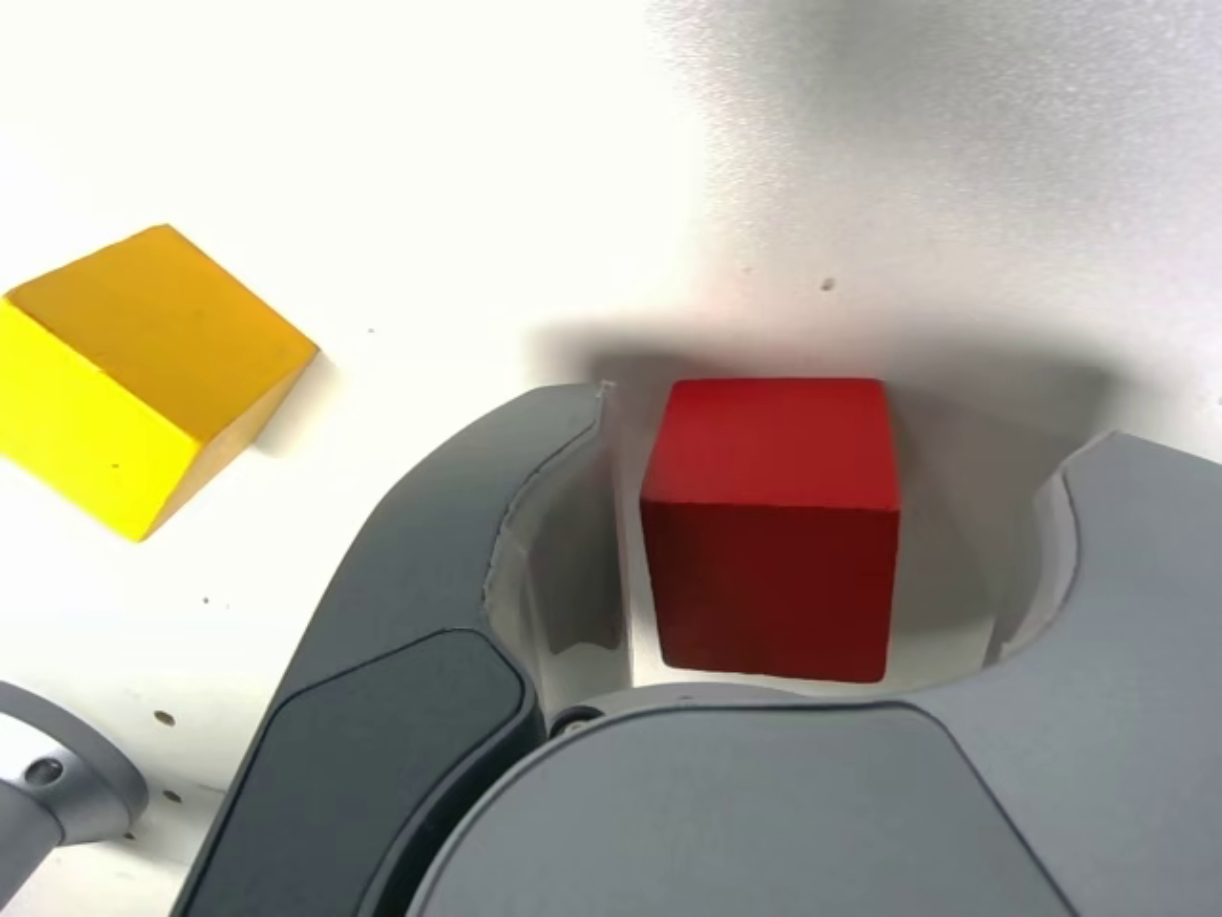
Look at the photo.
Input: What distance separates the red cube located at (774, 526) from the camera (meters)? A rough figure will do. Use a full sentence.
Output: The distance between the lens and the red cube located at (774, 526) is 0.12 metres.
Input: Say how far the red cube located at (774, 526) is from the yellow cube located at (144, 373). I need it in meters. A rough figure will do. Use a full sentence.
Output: The distance separating the red cube located at (774, 526) and the yellow cube located at (144, 373) is roughly 0.11 metres.
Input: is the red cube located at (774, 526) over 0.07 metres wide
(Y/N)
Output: N.
